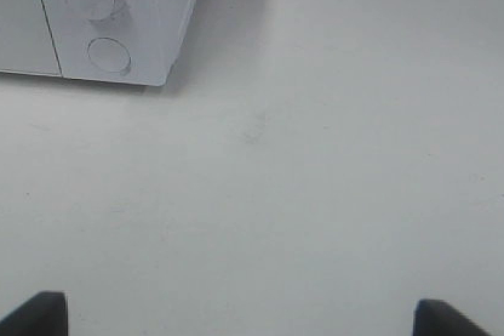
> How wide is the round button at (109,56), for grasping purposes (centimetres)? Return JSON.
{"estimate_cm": 3.4}
